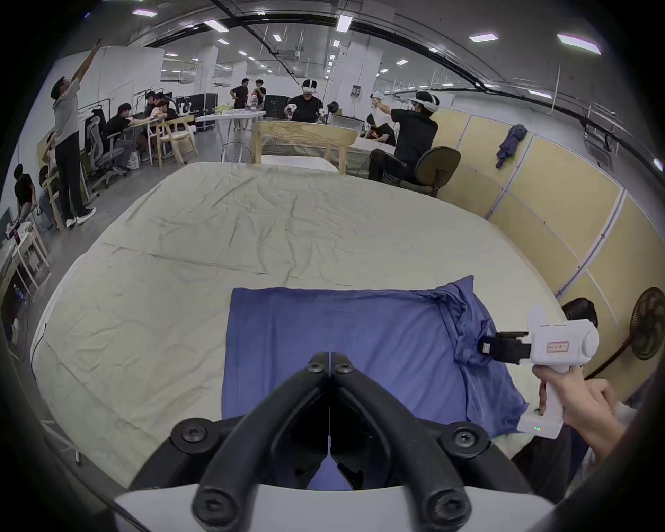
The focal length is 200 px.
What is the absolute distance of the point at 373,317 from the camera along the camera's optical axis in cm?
35.1

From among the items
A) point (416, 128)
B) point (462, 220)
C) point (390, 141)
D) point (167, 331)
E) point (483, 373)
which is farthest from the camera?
point (390, 141)

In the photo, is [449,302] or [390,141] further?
[390,141]

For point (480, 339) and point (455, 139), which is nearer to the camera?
point (480, 339)

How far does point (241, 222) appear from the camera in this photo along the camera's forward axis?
1.551 ft

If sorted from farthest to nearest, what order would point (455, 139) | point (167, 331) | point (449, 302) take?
point (455, 139)
point (449, 302)
point (167, 331)

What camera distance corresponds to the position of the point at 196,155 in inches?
91.03

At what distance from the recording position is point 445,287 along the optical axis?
0.40m

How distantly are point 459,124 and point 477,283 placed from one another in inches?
99.28

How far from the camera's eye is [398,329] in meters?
0.34

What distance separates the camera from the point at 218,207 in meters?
0.50

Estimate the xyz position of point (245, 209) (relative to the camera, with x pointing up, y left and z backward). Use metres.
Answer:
(0.167, 0.255, -0.520)

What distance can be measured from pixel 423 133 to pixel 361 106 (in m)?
5.13

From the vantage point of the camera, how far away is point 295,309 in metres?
0.33

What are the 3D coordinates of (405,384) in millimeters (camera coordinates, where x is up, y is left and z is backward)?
(-189, -116, -266)

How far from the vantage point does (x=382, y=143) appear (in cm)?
241.9

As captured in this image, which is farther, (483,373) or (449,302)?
(449,302)

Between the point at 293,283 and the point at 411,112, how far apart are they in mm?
1638

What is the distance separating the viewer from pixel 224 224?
1.496 feet

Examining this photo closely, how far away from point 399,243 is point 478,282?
0.29 meters

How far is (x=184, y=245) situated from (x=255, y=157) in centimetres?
72.2

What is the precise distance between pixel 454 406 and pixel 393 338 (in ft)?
0.56

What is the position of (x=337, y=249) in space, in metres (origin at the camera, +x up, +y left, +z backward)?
(0.041, -0.011, -0.470)
